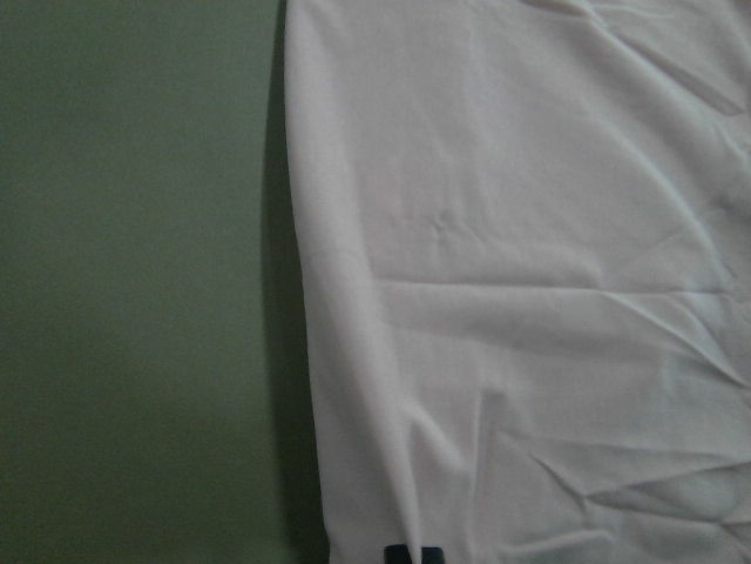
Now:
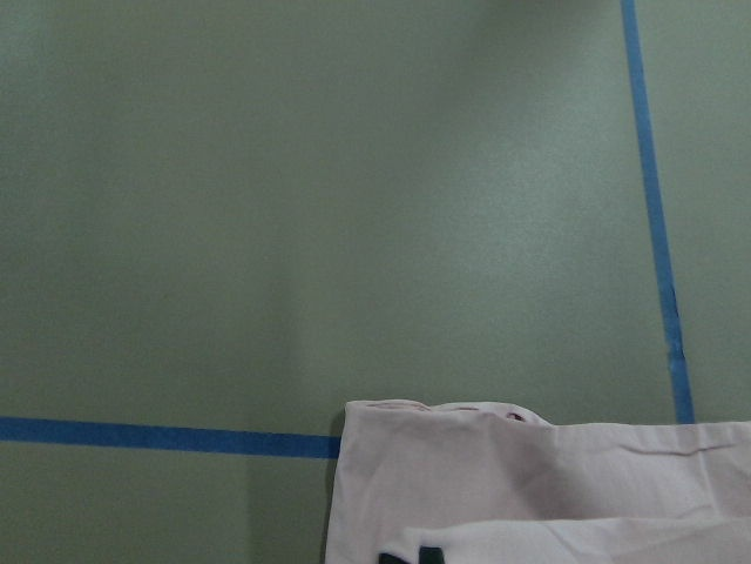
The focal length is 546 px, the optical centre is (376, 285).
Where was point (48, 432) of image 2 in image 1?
out of view
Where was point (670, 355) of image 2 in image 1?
out of view
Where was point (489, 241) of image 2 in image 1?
out of view
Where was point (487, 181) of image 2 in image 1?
out of view
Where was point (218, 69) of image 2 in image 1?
out of view
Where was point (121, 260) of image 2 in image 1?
out of view
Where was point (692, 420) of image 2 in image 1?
out of view
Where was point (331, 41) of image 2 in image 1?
out of view
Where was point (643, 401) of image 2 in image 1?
out of view
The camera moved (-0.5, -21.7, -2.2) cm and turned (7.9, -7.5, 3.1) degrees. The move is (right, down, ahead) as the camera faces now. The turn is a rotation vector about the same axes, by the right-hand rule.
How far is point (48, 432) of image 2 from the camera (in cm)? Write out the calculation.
Match in image 1: out of view, so can't triangulate
Depth by eye ≈ 24.3 cm
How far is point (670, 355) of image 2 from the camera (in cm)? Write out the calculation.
Match in image 1: out of view, so can't triangulate
Depth by eye ≈ 29.0 cm
